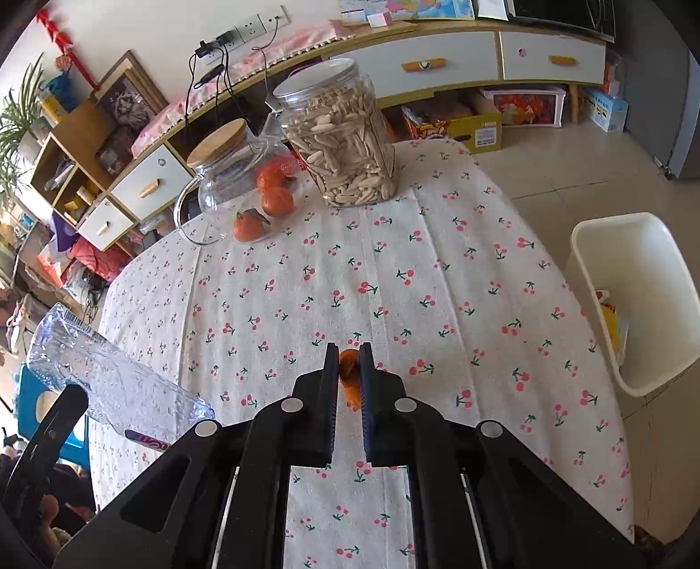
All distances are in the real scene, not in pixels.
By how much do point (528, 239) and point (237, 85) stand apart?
77.6cm

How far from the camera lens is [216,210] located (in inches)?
11.51

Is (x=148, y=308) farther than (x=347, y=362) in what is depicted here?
Yes

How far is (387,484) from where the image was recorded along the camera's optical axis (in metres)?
0.163

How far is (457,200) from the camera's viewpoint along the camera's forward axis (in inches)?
10.48

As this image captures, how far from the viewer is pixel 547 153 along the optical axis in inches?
25.34

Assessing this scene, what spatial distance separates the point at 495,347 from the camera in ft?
0.616

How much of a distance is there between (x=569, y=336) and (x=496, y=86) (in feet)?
2.843

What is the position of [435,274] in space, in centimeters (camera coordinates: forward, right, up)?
(23.3, 7.4, 0.8)

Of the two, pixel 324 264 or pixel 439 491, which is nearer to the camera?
pixel 439 491

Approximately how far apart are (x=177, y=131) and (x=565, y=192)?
3.778ft

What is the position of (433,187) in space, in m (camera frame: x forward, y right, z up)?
(0.281, 0.091, 0.106)

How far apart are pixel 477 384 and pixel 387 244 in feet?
0.501

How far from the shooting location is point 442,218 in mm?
258

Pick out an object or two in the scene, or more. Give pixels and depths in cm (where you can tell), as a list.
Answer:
- cherry-print tablecloth (395,283): 24.3 cm
- white trash bin (641,300)

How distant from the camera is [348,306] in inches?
9.77

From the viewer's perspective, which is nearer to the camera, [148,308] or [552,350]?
[552,350]

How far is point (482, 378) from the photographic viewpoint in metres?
0.180
